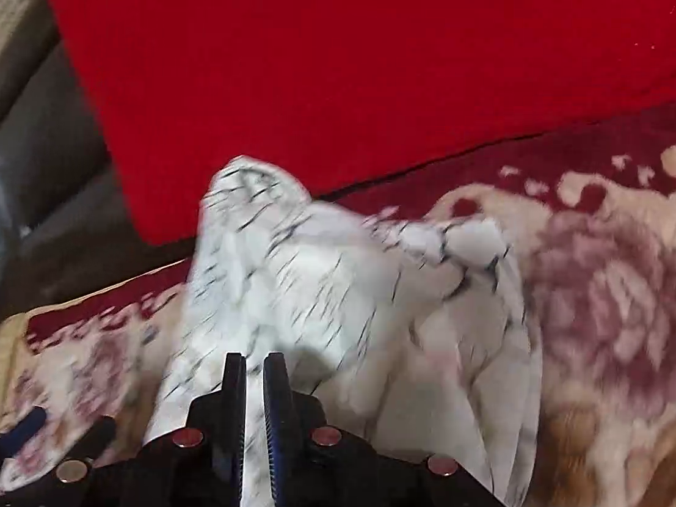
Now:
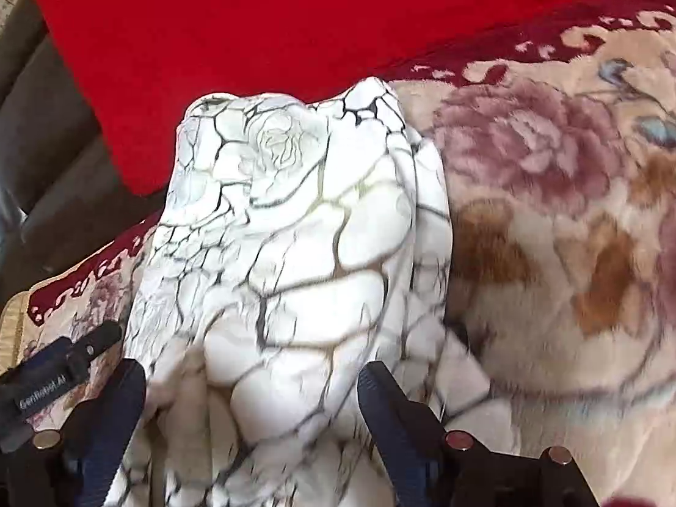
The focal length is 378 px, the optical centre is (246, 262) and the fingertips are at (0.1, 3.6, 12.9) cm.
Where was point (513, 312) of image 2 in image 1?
out of view
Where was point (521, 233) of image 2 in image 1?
[600, 449]
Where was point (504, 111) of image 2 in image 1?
[602, 260]
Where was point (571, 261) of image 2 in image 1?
[634, 475]
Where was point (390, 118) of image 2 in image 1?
[512, 295]
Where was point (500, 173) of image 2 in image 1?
[594, 361]
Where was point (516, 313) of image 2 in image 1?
out of view
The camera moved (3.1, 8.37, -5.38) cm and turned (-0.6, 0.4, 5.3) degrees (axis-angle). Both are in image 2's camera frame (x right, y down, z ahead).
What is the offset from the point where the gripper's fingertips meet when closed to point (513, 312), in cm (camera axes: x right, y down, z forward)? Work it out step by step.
Same point in image 1: out of view, so can't triangulate
Depth by eye ≈ 13.7 cm
Right of the camera ≈ 12.0 cm
Down from the camera ≈ 2.3 cm
Offset = (right, down, depth) - fingertips = (12.0, 2.3, 13.7) - (0.1, 3.6, 12.9) = (11.9, -1.3, 0.8) cm
Between the fingers? no
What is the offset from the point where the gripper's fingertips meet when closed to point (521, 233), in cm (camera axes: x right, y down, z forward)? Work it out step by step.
Same point in image 1: (600, 449)
Lens distortion: too large to triangulate
Depth by eye ≈ 15.1 cm
Right of the camera ≈ 13.7 cm
Down from the camera ≈ -1.4 cm
Offset = (right, down, depth) - fingertips = (13.7, -1.4, 15.1) - (0.1, 3.6, 12.9) = (13.6, -5.0, 2.2) cm
Between the fingers? no
